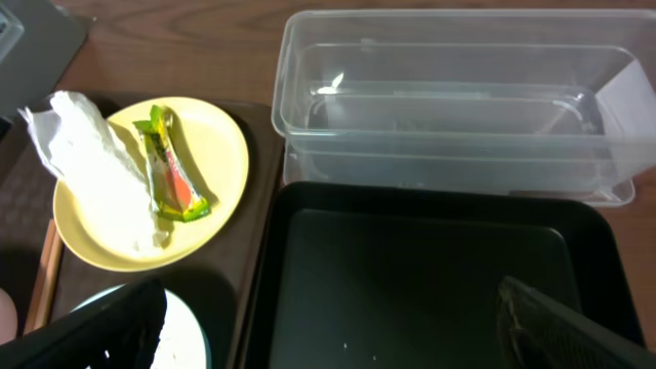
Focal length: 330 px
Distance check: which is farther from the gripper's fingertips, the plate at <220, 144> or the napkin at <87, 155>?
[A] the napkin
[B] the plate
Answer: [A] the napkin
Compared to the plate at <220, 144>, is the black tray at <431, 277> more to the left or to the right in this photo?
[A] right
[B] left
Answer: [A] right
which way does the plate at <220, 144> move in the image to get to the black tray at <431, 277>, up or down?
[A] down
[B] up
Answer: [A] down
